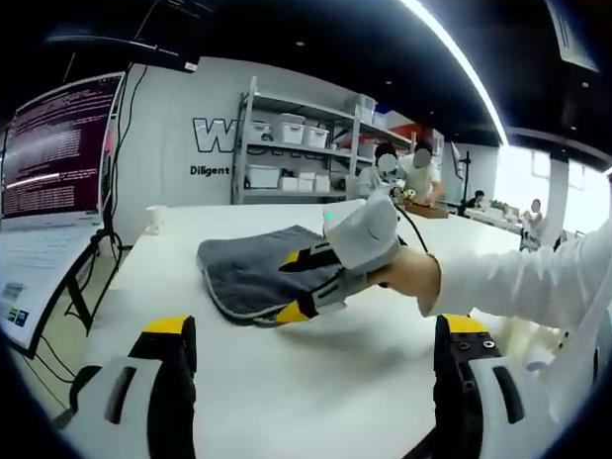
| camera range to the white table at (x=318, y=375) | 19.3 cm |
| the folded grey towel at (x=251, y=264) depth | 42.8 cm |
| closest between pixel (x=366, y=130) and the white cup at (x=155, y=219) | the white cup at (x=155, y=219) |
| pixel (x=452, y=137) or pixel (x=228, y=328) in front | pixel (x=228, y=328) |
